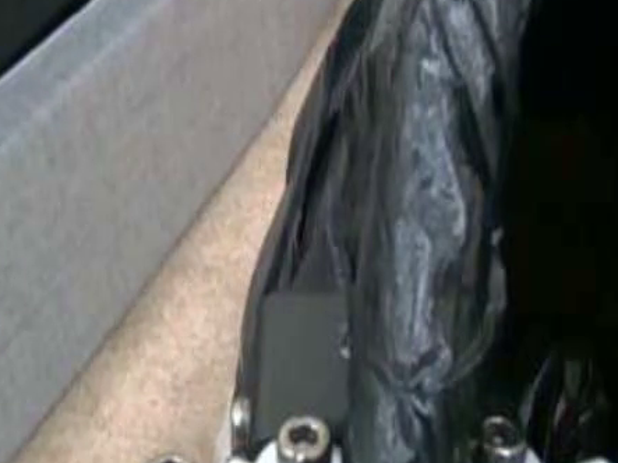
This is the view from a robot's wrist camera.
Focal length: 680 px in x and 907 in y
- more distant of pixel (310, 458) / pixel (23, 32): Pixel (23, 32)
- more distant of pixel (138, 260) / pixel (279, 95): Pixel (279, 95)
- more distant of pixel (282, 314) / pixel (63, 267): Pixel (63, 267)
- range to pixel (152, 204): 22.5 in
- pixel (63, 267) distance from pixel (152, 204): 3.9 in
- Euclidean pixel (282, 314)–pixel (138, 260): 18.8 in
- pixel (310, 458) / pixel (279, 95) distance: 26.1 in
